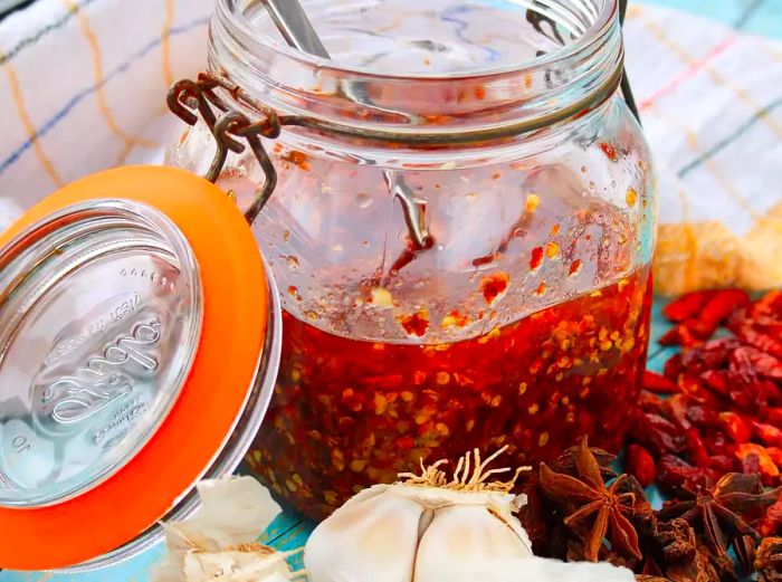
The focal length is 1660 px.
Q: Quick one: depth of the jar hinge at (228, 126)?
1: 13.3 in
2: 4.6 in
3: 22.7 in
4: 7.9 in
A: 1
Q: Let me check the distance from the jar hinge at (228, 126) to the garlic clove at (466, 544).
1: 12.3 in
2: 3.8 in
3: 22.0 in
4: 6.8 in
A: 2
Q: Along the viewing direction, how far away is the star anise pod at (593, 505)?
1: 7.1 in
2: 3.6 in
3: 1.8 in
4: 14.2 in
A: 4
Q: Please report the distance between the lens and the garlic clove at (466, 544).
1: 27.0 in
2: 12.9 in
A: 2
Q: farther from camera: the garlic bulb at (422, 527) or pixel (745, 402)?
1: the garlic bulb at (422, 527)
2: pixel (745, 402)
A: 2
Q: At what distance from the camera does pixel (641, 168) appear?
1: 7.7 in
2: 15.0 in
A: 2
